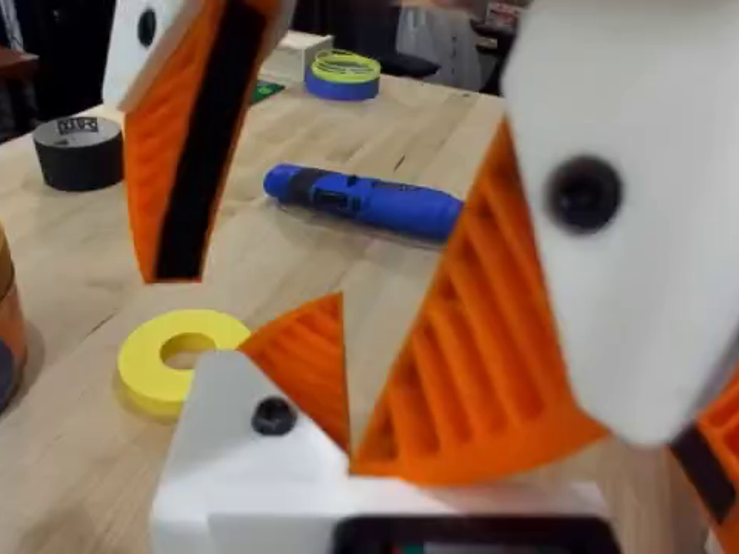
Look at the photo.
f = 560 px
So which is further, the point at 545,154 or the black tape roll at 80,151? The black tape roll at 80,151
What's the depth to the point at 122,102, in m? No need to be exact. Roughly 0.18 metres
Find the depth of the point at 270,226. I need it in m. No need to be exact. Roughly 0.54 metres
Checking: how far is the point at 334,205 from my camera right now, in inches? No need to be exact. Roughly 21 inches
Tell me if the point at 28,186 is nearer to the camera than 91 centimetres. Yes
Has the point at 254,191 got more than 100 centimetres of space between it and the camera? No
